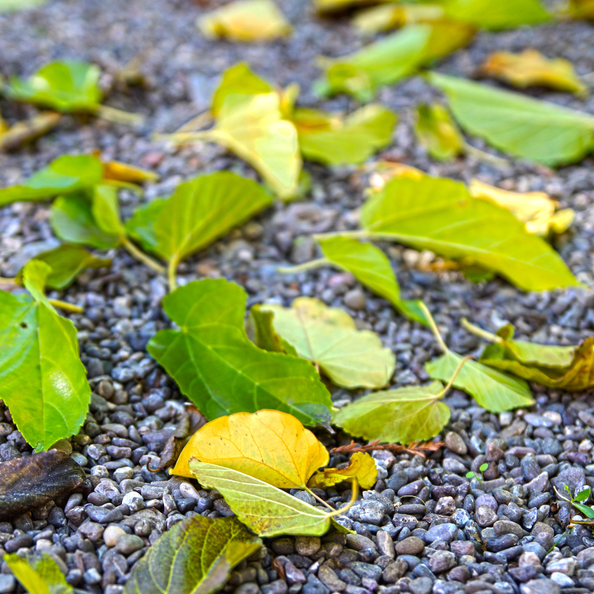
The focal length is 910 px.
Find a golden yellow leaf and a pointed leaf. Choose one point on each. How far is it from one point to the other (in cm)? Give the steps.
Golden yellow leaf: at (257, 449), depth ~ 31.8 cm
Pointed leaf: at (463, 231), depth ~ 41.0 cm
Offset across the image ~ 12.3 cm
Depth offset = 41.0 - 31.8 = 9.2 cm
Distance = sqrt(offset across the image**2 + depth offset**2) = sqrt(12.3**2 + 9.2**2) = 15.4 cm
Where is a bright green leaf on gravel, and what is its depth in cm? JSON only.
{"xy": [526, 122], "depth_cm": 52.5}
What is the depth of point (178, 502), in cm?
31.9
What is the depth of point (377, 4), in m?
0.733
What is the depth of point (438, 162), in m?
0.509
